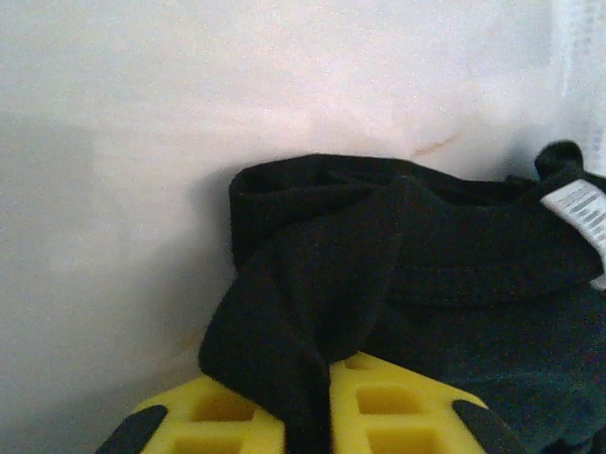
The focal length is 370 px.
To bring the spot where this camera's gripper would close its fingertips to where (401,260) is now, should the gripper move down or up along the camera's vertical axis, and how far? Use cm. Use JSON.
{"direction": "up", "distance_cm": 2.6}

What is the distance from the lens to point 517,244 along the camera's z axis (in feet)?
0.34

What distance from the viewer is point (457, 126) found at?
134 mm

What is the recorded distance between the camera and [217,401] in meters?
0.07

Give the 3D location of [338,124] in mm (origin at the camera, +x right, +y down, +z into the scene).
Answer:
(9, -27, 98)

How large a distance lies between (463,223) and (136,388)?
88mm

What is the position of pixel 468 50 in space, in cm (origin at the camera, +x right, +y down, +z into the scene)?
(5.9, -6.4, 13.3)

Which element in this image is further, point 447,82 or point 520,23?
point 520,23

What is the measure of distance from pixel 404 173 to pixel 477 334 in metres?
0.05

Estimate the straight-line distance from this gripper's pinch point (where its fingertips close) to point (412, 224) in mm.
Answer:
44

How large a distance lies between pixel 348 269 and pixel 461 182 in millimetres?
70

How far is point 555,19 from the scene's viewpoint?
17.8cm

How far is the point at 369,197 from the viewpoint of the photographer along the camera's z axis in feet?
0.28

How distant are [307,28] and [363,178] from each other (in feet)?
0.13

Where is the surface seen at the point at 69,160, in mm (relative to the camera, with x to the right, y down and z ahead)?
(-39, -11, 62)

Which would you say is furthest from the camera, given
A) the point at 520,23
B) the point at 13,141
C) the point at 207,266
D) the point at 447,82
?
the point at 520,23

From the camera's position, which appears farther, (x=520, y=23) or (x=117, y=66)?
(x=520, y=23)

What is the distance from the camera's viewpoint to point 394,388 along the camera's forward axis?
0.232 feet

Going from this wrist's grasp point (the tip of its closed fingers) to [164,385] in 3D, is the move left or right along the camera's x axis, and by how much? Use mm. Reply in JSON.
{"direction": "left", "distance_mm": 30}

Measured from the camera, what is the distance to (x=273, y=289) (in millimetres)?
72

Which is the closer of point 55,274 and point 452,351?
point 55,274

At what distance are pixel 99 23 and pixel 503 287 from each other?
106mm

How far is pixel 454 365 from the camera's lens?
8.7 cm

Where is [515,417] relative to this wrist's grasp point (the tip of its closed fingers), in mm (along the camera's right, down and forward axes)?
(62, 23, 17)

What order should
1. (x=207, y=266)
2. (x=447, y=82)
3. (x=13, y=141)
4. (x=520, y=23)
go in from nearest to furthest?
(x=13, y=141), (x=207, y=266), (x=447, y=82), (x=520, y=23)

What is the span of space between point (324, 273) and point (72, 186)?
0.05 meters

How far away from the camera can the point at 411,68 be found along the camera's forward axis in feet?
0.38
